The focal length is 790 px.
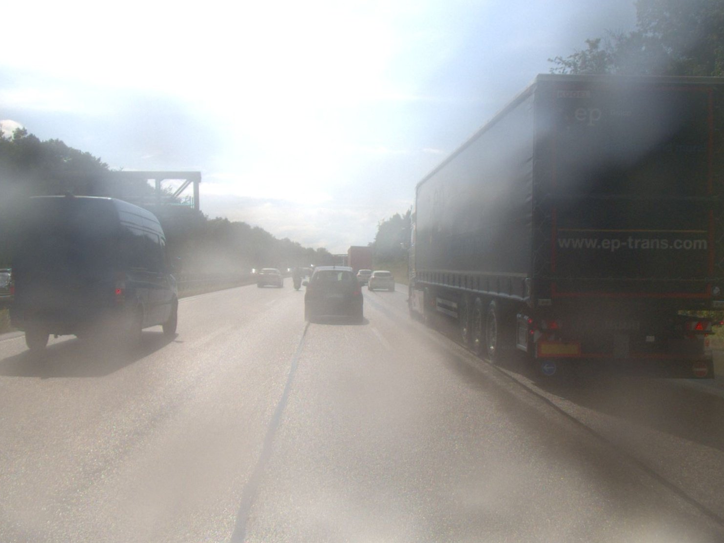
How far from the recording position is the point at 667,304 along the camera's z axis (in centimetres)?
931

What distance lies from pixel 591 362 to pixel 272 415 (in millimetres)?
4224

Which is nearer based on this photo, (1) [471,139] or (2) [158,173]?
(1) [471,139]

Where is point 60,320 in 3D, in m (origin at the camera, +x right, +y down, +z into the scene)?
(-4.79, 0.74, 12.39)

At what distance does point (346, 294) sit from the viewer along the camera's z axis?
73.8 ft

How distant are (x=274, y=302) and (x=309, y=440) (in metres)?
29.1

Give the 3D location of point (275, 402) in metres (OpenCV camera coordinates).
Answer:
(-1.01, 1.45, 9.13)

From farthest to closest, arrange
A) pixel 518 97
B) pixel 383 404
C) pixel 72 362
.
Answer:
pixel 72 362 > pixel 518 97 > pixel 383 404

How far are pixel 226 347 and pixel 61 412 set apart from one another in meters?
7.23

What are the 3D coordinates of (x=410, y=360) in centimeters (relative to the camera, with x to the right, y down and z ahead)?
(84, 147, 1373)

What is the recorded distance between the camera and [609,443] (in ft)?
23.9

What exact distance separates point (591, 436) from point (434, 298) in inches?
509

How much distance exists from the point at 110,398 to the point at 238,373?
2745 mm

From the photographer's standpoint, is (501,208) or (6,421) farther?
(501,208)

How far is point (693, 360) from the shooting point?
10.1 m

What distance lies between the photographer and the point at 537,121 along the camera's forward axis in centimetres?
1022

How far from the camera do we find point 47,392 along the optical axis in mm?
9650

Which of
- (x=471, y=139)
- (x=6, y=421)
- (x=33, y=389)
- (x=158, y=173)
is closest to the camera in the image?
(x=6, y=421)

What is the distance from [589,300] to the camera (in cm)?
998

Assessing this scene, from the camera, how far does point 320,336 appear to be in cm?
1877

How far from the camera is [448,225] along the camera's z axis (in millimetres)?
18012

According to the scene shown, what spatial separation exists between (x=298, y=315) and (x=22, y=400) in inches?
699

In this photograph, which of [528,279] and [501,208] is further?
[501,208]
